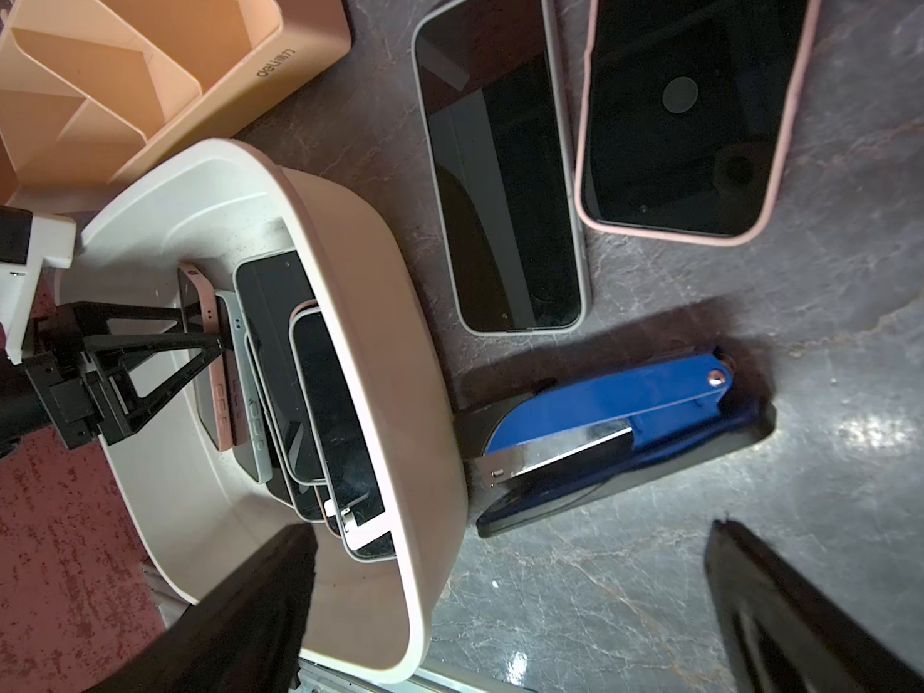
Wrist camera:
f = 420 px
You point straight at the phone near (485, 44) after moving 0.011 m left and 0.103 m up.
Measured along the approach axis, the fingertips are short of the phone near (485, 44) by 0.163 m.
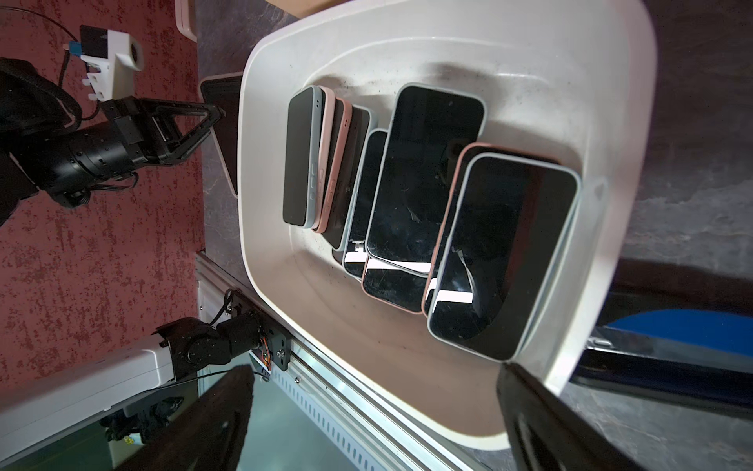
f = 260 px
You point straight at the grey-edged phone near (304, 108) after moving 0.081 m left and 0.069 m up.
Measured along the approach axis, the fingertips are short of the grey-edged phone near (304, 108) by 0.269 m.
